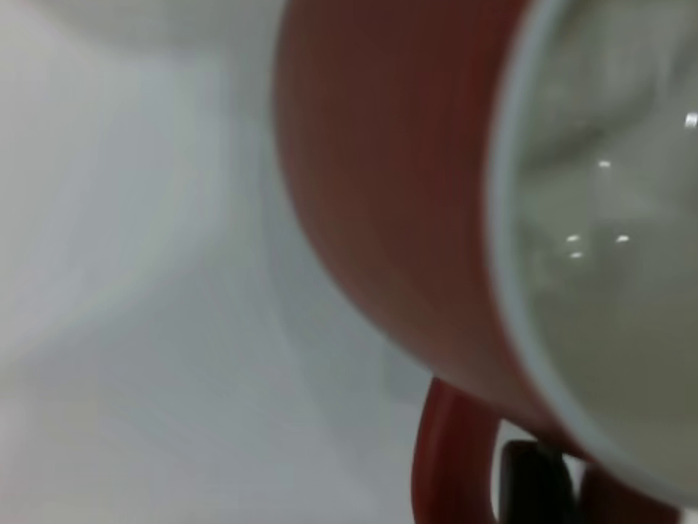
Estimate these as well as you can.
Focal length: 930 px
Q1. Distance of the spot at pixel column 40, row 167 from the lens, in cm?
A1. Roughly 14.8 cm.

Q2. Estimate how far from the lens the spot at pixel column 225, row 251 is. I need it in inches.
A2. Roughly 6.3 in.

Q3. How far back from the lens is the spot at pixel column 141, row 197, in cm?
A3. Roughly 15.3 cm.

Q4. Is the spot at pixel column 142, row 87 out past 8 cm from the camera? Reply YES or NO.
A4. YES.

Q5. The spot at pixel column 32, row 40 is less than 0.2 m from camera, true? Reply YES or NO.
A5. YES.

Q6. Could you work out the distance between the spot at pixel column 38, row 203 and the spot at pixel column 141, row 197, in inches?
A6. Roughly 0.6 in.

